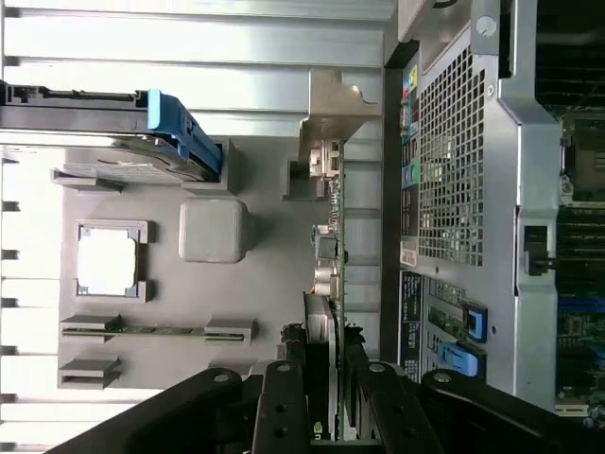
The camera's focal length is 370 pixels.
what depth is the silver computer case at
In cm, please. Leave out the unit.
16.6
